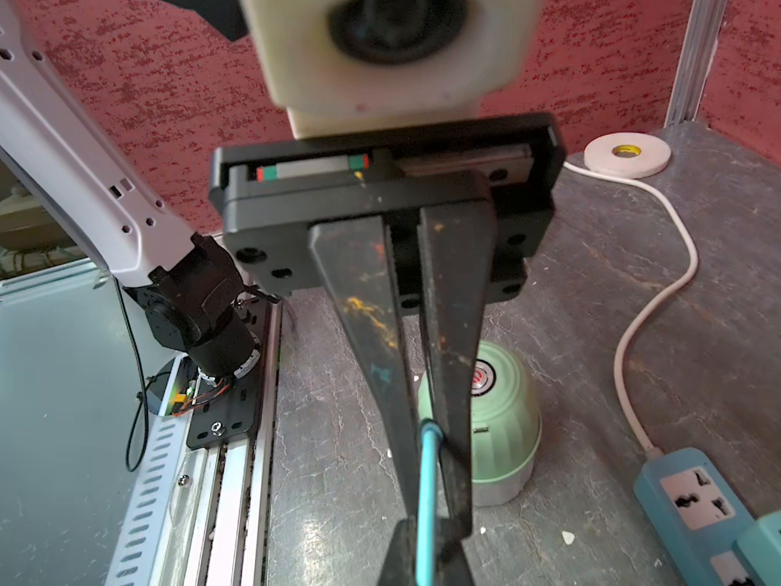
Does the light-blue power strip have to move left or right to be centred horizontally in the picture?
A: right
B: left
B
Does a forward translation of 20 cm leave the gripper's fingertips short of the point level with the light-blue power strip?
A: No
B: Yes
A
